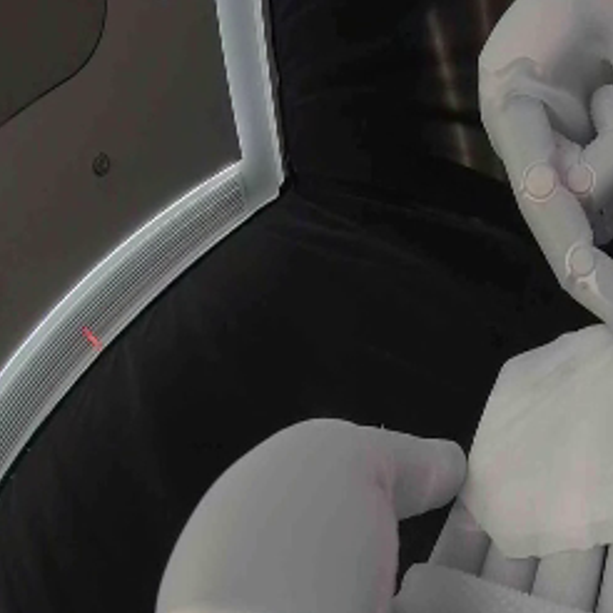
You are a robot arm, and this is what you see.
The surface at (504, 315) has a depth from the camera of 82.7 centimetres.
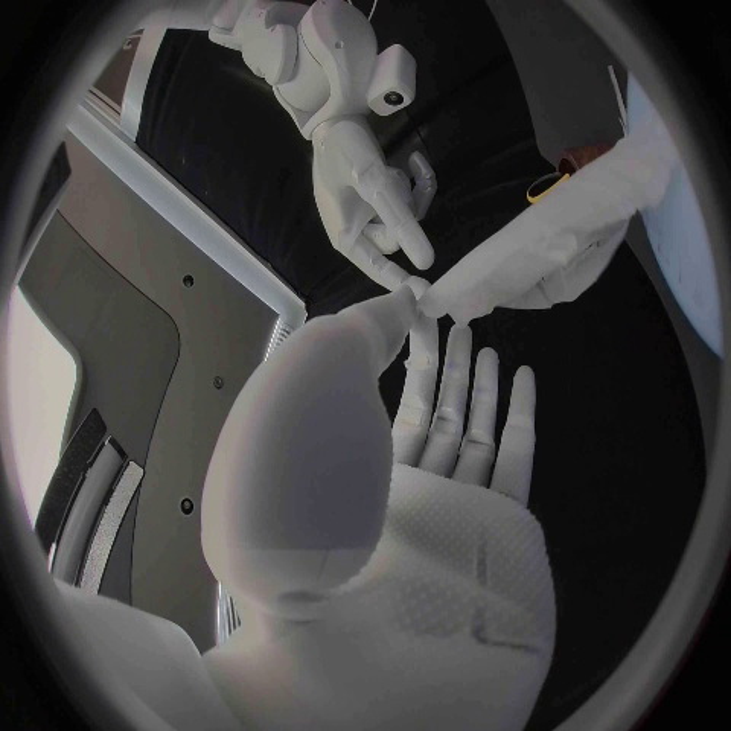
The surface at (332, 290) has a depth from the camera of 126.8 centimetres.
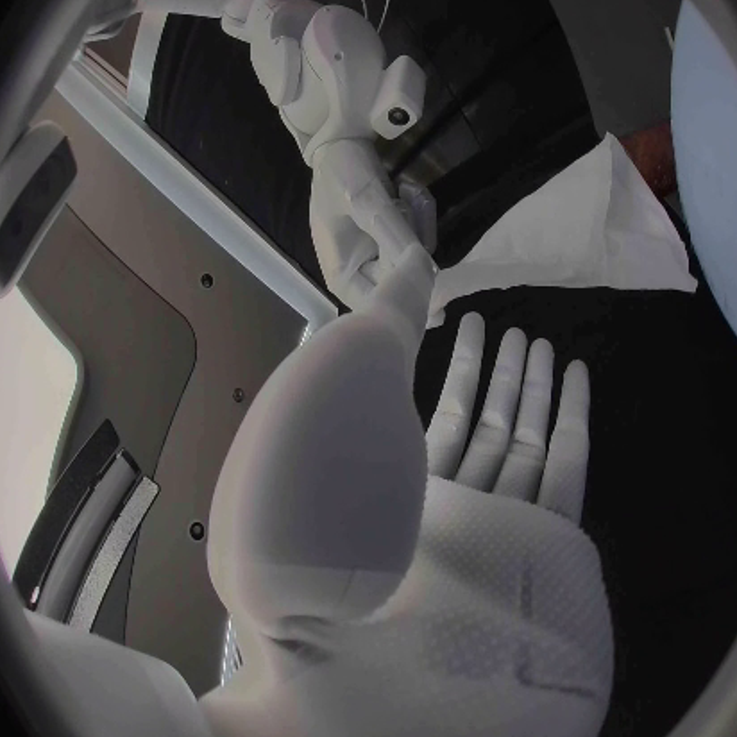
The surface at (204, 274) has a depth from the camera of 124.1 centimetres.
